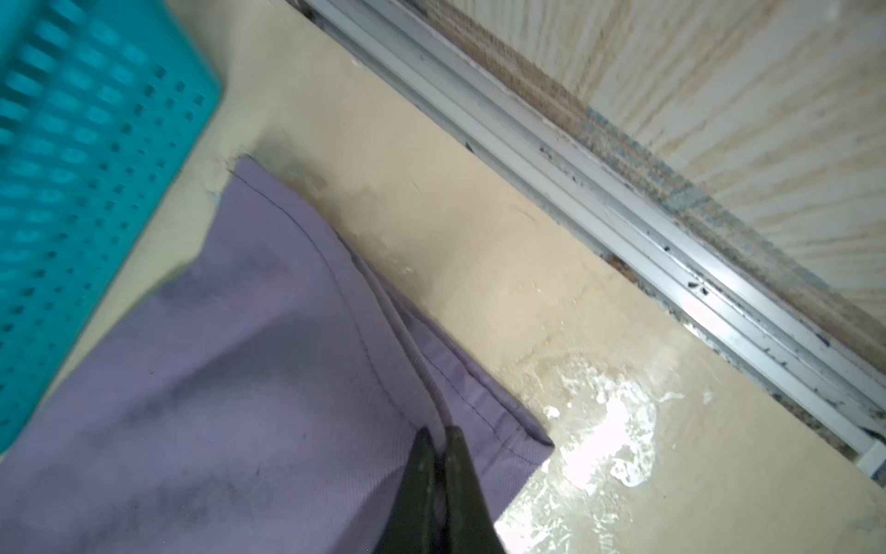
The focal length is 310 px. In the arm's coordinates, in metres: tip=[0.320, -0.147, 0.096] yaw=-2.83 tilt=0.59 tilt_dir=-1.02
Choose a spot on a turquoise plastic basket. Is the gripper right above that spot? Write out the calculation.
Turquoise plastic basket: pixel (109, 89)
Where the gripper would land: (457, 402)
Offset right in the picture ≈ -0.159 m
Offset up in the picture ≈ 0.134 m
Picture right, in the arm's axes = (cos(yaw), sin(yaw)) = (cos(-2.83), sin(-2.83)) = (-0.952, -0.307)
Picture up, in the arm's axes = (-sin(yaw), cos(yaw)) = (0.307, -0.952)
Move = offset right * picture right + offset up * picture up = -0.159 * (-0.952, -0.307) + 0.134 * (0.307, -0.952) = (0.193, -0.079) m
Target = tip + move = (0.320, -0.147) + (0.193, -0.079) = (0.513, -0.226) m
Length of the move = sqrt(0.193^2 + (-0.079)^2) = 0.209 m
Lined up (within 0.02 m)? 0.209 >= 0.02, so no
